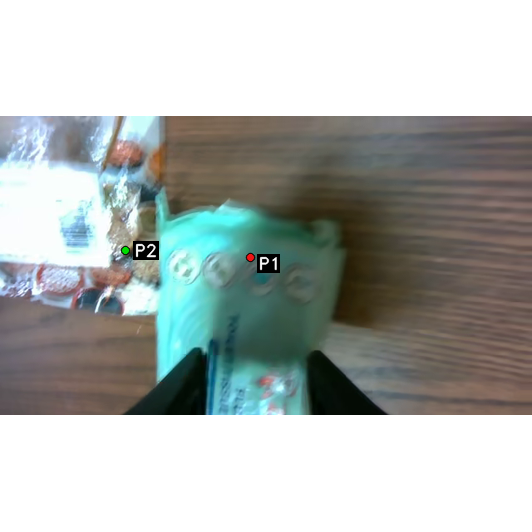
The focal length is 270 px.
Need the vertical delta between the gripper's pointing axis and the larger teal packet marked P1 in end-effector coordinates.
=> Viewed through the wrist-mounted camera, the larger teal packet marked P1 is displaced vertically from the gripper's boresight by 0.037 m up.
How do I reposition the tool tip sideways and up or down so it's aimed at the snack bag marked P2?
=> Before approaching the snack bag marked P2, the arm must first move 0.061 m to the left and 0.028 m up.
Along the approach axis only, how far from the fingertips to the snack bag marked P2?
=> The forward offset of the snack bag marked P2 from the gripper's fingertips along the approach axis is 0.037 m.
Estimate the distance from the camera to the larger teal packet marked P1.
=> The estimated depth of the larger teal packet marked P1 from the camera is 0.087 m.
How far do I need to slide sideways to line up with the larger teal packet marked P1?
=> To be in line with the larger teal packet marked P1, the fingertips should slide 0.004 m to the left.
